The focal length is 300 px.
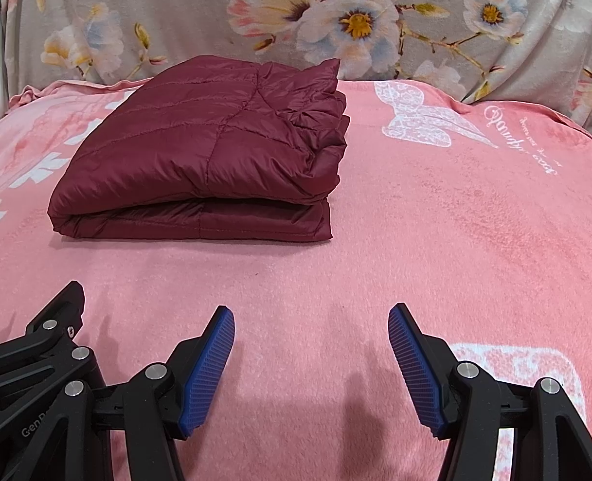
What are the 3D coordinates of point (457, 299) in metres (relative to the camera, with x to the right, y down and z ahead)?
(0.105, 0.039, 0.173)

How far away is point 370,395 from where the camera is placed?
0.130 meters

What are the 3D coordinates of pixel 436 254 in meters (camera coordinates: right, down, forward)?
(0.104, 0.010, 0.206)

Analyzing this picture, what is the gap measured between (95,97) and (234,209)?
0.639 m

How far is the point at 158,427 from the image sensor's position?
0.055 meters

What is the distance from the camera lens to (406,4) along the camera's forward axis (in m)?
0.431

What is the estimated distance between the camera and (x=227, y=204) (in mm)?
204

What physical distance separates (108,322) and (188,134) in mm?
137

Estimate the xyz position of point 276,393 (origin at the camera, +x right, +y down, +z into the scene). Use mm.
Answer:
(-10, 74, 132)

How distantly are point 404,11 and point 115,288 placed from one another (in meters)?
0.652

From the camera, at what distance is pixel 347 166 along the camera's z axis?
0.317 metres

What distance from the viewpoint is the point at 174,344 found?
150 mm

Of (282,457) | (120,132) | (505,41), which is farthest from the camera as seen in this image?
(505,41)

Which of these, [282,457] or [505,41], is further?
[505,41]

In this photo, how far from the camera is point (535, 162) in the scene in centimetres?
37.0

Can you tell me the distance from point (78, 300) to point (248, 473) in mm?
114

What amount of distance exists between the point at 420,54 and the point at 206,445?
0.704 metres

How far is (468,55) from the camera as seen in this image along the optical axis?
0.478 metres

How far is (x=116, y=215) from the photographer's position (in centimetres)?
20.5

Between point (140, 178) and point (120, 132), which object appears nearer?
point (140, 178)

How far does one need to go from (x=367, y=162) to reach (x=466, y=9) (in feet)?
1.555

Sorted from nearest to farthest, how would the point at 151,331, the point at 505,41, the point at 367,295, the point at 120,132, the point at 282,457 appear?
the point at 282,457, the point at 151,331, the point at 367,295, the point at 120,132, the point at 505,41

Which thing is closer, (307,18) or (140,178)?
(140,178)
